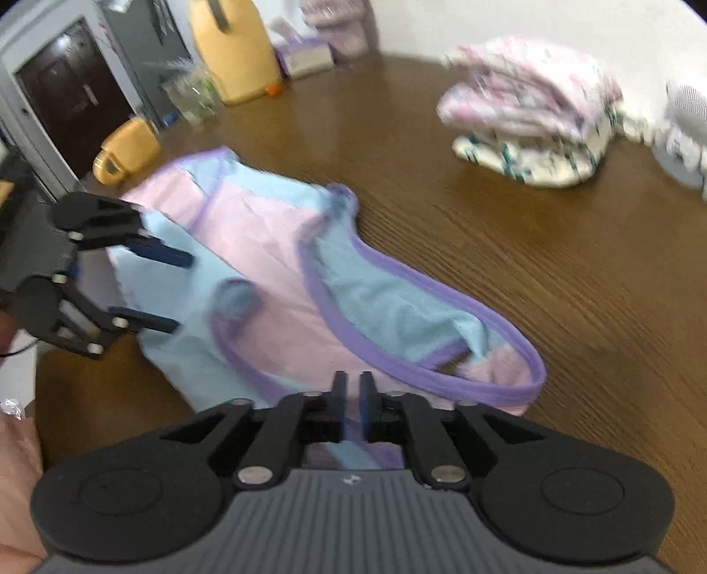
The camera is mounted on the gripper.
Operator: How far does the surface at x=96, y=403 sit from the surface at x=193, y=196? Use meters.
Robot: 0.249 m
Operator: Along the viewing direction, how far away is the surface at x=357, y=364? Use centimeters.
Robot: It's about 18.1 cm away.
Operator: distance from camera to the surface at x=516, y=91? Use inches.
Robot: Depth: 8.0 in.
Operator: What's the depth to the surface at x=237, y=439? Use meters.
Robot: Looks like 0.076 m.
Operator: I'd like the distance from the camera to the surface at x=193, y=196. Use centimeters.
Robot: Close to 33.9 cm.
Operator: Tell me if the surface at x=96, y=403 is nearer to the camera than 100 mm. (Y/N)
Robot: N.
